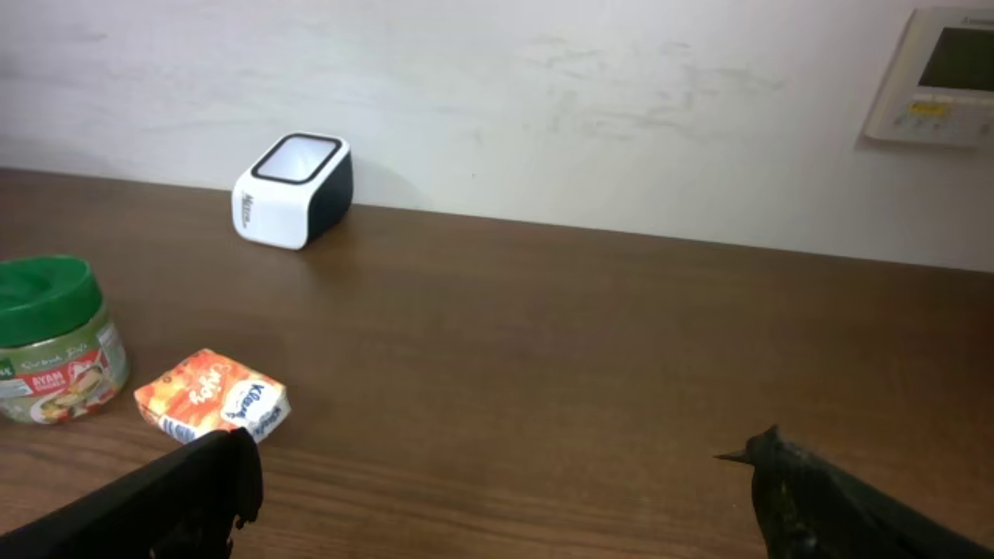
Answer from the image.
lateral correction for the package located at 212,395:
168 mm left
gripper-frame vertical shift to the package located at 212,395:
116 mm down
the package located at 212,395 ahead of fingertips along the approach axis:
169 mm
